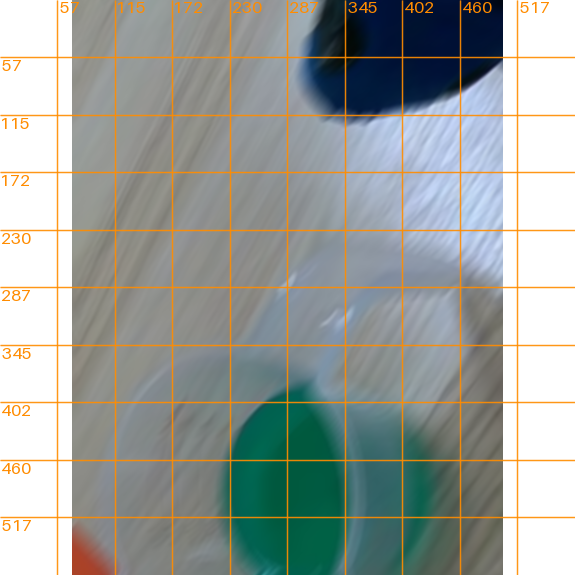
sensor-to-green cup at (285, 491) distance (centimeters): 29
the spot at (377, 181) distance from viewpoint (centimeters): 32
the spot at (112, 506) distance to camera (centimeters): 25
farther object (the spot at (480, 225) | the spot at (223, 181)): spot at (223, 181)
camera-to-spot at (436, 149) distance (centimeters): 31
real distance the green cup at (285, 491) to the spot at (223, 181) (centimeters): 15
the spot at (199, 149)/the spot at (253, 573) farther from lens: spot at (199, 149)
